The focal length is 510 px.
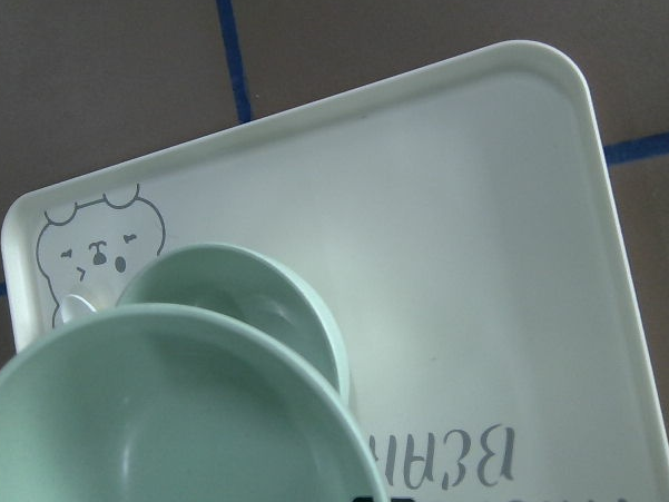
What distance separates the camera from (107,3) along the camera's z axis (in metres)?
0.345

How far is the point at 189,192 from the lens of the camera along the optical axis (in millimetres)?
320

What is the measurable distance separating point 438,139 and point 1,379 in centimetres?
21.4

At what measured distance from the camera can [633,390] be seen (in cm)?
23.2

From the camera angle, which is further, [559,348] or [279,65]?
[279,65]

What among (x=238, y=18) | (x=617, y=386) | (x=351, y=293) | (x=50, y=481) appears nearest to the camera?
(x=50, y=481)

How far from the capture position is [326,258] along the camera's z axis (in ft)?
0.941

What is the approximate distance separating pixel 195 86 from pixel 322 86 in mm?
85

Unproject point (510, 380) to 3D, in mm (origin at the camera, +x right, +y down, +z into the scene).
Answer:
(86, 63, 252)

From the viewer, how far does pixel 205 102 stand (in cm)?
31.7

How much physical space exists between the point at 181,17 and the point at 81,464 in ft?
0.857

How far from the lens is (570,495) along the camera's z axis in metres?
0.242

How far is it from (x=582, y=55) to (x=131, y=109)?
267 millimetres

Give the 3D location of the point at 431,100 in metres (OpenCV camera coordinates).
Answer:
(0.050, -0.078, 0.266)

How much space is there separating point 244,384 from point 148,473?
5.0cm

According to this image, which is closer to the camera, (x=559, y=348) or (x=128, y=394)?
(x=128, y=394)

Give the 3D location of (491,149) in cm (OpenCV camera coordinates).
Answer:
(7.8, -5.0, 25.5)

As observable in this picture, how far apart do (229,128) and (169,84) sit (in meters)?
0.058

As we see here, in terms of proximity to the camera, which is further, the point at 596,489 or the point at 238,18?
the point at 238,18

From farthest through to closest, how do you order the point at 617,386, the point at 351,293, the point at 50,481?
the point at 351,293
the point at 617,386
the point at 50,481

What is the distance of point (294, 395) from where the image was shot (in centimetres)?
19.2

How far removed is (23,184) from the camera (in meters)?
0.373

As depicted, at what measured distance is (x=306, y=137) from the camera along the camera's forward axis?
291 mm
